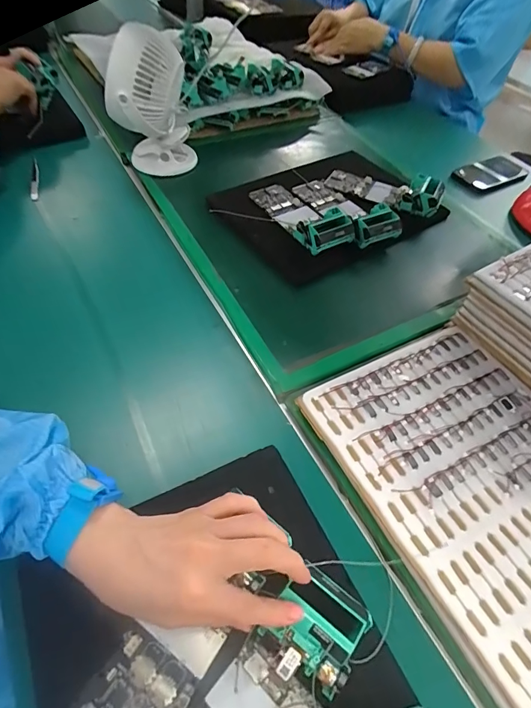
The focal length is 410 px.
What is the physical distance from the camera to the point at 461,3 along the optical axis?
0.851m

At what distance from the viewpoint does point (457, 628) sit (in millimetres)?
316

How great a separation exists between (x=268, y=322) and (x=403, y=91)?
0.736 metres

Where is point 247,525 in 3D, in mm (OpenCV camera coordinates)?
(-13, 125, 298)

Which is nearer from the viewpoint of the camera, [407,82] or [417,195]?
[417,195]

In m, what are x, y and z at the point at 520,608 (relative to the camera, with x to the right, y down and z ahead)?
(0.201, 0.201, 0.327)

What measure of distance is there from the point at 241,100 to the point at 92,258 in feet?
1.286

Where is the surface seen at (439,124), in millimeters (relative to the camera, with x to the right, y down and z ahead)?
(432, -569, 1011)

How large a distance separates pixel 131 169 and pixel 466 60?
741mm

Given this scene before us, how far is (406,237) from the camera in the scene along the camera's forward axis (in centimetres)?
65.8

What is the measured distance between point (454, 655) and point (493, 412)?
8.96 inches

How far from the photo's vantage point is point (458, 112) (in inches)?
39.72

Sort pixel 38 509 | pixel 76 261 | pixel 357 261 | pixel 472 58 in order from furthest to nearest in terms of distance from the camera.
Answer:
pixel 472 58
pixel 76 261
pixel 357 261
pixel 38 509

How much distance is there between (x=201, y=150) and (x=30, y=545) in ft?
2.222

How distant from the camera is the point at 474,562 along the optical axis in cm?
34.4

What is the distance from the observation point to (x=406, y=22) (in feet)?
3.000

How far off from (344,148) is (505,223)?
0.327 metres

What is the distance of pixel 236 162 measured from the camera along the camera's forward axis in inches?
30.03

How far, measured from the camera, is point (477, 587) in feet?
1.091

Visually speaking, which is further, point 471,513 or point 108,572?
point 471,513

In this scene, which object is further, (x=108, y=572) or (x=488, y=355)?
(x=488, y=355)

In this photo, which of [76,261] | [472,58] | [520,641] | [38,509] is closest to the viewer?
[38,509]

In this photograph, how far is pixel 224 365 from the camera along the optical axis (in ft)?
2.636
